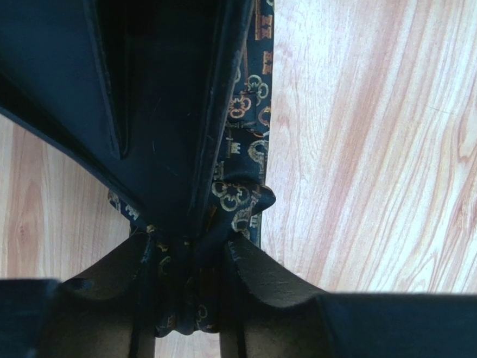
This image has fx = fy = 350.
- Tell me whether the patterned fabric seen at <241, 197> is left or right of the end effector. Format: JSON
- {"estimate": "right"}
